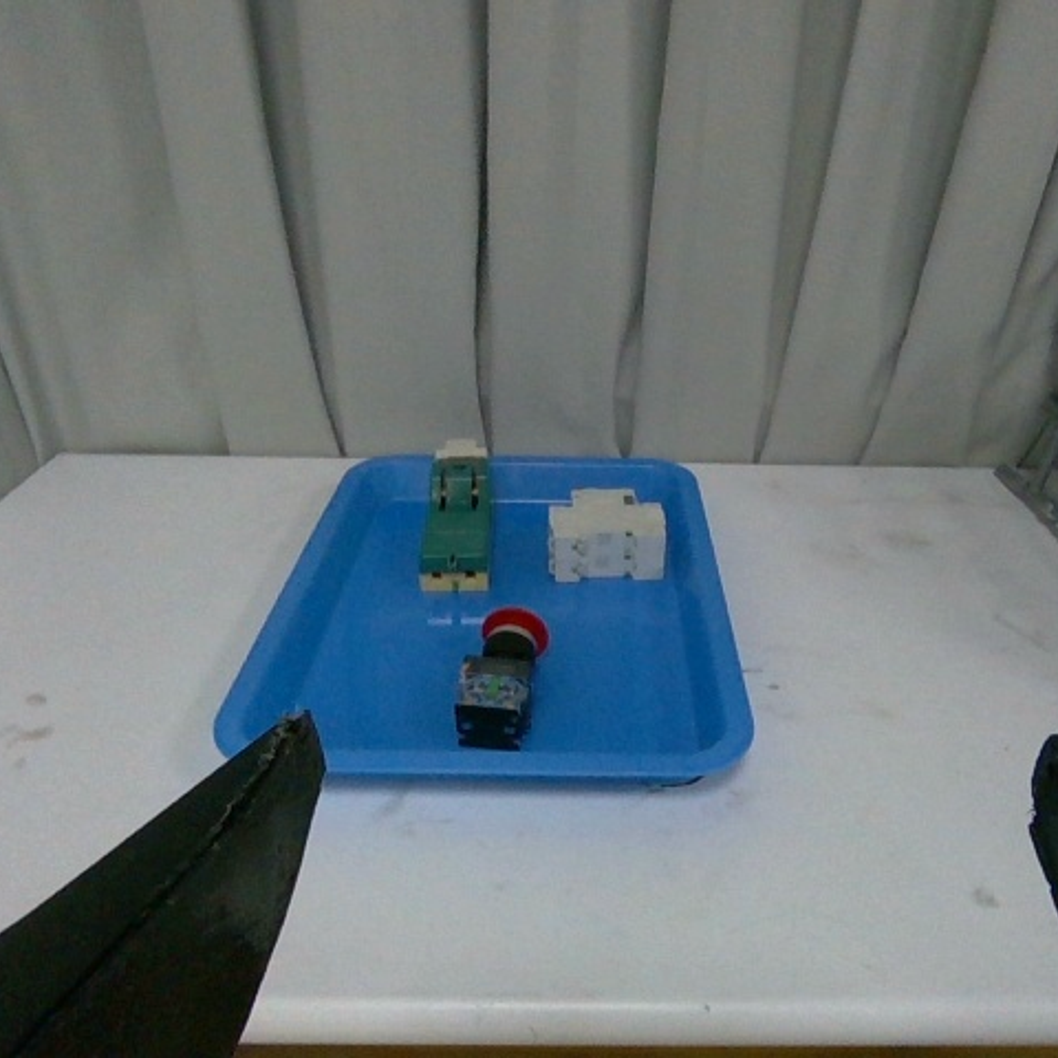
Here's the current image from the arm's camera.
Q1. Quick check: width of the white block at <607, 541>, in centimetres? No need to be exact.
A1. about 8 centimetres

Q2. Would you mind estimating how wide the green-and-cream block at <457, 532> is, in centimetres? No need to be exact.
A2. about 4 centimetres

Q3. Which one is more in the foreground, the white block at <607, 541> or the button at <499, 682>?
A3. the button

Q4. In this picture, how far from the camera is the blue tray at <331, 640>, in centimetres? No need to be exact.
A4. about 54 centimetres

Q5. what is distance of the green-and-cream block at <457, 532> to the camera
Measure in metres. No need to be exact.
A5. about 0.60 metres

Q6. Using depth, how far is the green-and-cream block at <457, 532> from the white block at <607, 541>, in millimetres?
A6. about 102 millimetres

